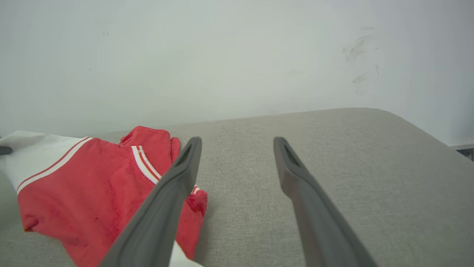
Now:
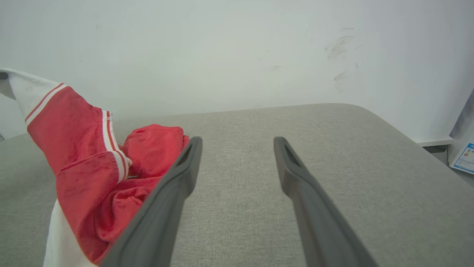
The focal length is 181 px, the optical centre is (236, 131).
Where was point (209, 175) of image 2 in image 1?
[234, 194]
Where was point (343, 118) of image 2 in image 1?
[373, 124]
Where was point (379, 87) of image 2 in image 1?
[402, 89]
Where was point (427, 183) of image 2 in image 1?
out of view
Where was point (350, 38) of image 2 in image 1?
[369, 38]
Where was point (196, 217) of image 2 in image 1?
[224, 248]
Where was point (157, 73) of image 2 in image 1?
[167, 82]
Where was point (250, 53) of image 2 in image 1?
[264, 58]
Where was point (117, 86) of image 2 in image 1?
[127, 96]
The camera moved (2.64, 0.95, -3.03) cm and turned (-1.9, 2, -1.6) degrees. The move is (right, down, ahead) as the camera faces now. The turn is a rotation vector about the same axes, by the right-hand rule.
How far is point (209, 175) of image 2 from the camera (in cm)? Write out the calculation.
Same point in image 1: (234, 194)
Lens distortion: small
With the camera's turn undone = (234, 194) rotated by (1.9, -2, 1.6) degrees = (226, 187)
Shift in x = 226 − 209 = 17 px
Pixels from centre = 226 − 236 = -10 px
Depth = (focal length × move right − pixels from centre × move ahead) ÷ shift = (181 × 2.64 − (-10) × (-3.03)) ÷ 17 = (477.84 − 30.3) ÷ 17 = 447.54 ÷ 17 = 26.3 cm
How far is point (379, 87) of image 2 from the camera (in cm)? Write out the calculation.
Same point in image 1: (402, 89)
Lens distortion: too large to triangulate
Depth by eye ≈ 59.8 cm
